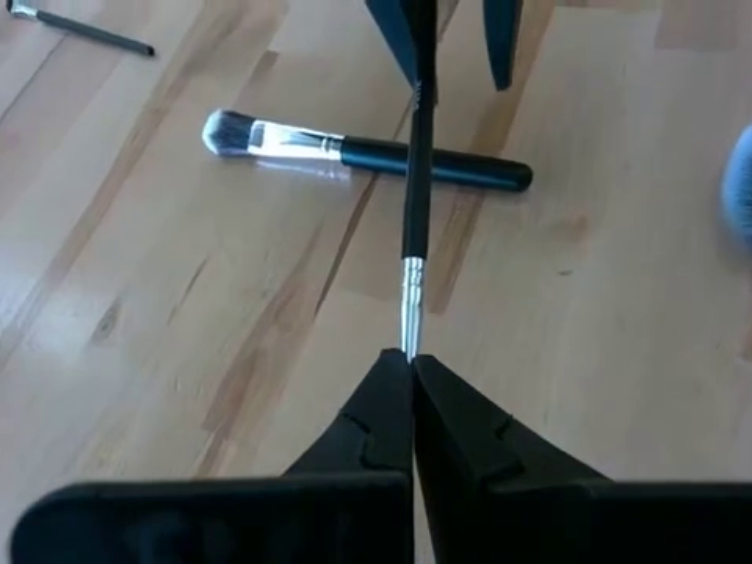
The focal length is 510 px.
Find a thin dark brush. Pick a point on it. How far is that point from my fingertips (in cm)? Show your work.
Where the fingertips would meet: at (416, 375), depth: about 11.0 cm
Thin dark brush: at (231, 124), depth: about 22.0 cm
Ahead = object depth - fingertip depth = 22.0 - 11.0 = 11.0 cm
Right of the fingertips: about -7.0 cm
Down from the fingertips: about -8.9 cm
Total distance = sqrt(ahead^2 + right^2 + down^2) = sqrt(11.0^2 + (-7.0)^2 + (-8.9)^2) = 15.8 cm
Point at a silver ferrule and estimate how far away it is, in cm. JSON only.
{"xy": [282, 141], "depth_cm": 21.3}
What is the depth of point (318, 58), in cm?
24.0
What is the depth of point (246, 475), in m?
0.166
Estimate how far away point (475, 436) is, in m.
0.069
